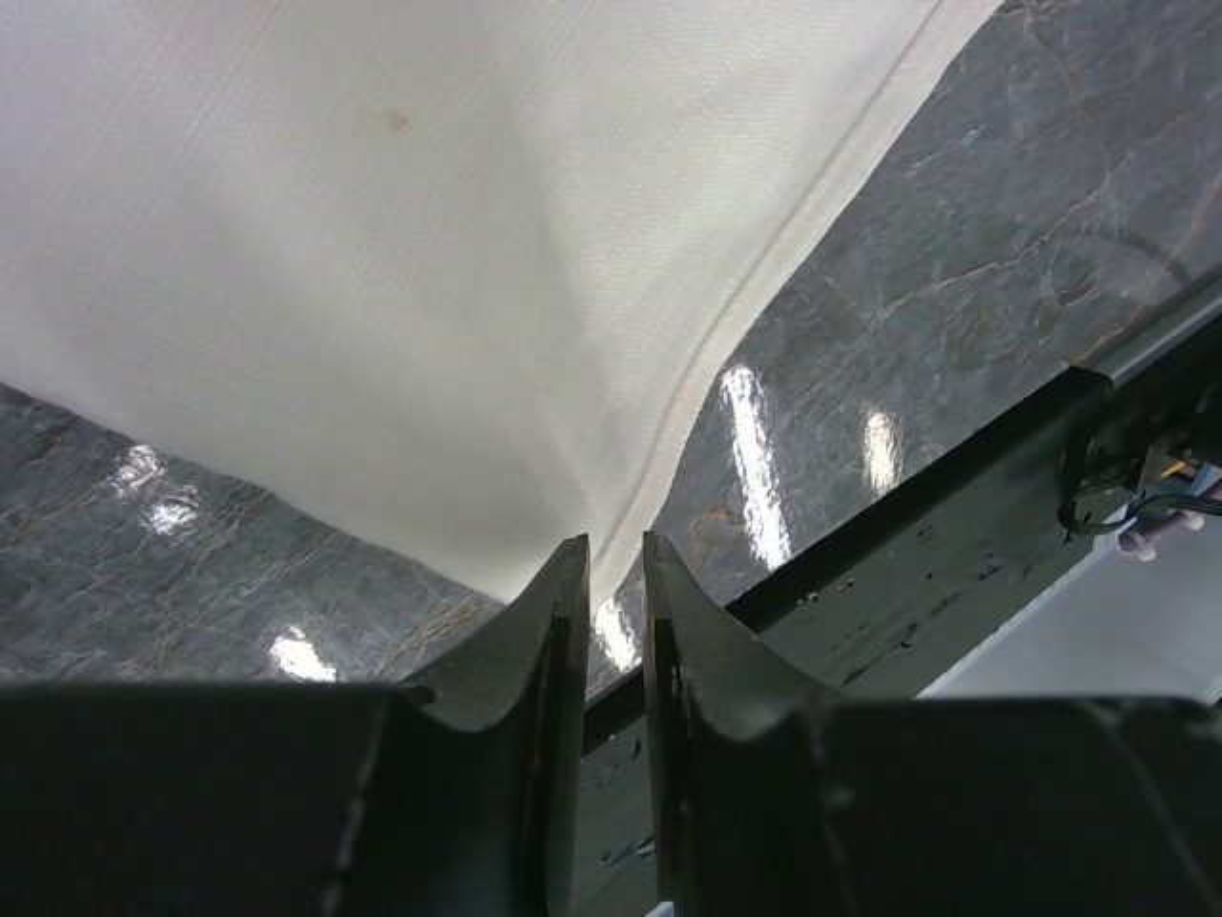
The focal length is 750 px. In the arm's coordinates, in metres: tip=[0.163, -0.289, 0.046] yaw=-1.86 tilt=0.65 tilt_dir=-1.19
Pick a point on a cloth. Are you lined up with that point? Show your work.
Cloth: at (422, 268)
Going straight down, the gripper lands at: (530, 473)
Error right in the image ≈ -0.020 m
Error up in the image ≈ 0.051 m
Image right, in the arm's axes = (cos(yaw), sin(yaw)) = (cos(-1.86), sin(-1.86)) = (-0.285, -0.958)
Image up, in the arm's axes = (-sin(yaw), cos(yaw)) = (0.958, -0.285)
Move = error right * image right + error up * image up = -0.020 * (-0.285, -0.958) + 0.051 * (0.958, -0.285) = (0.055, 0.005) m
Goal = tip + move = (0.163, -0.289) + (0.055, 0.005) = (0.218, -0.284) m
Distance to move = sqrt(0.055^2 + 0.005^2) = 0.055 m
Lined up (within 0.02 m)? 0.055 >= 0.02, so no
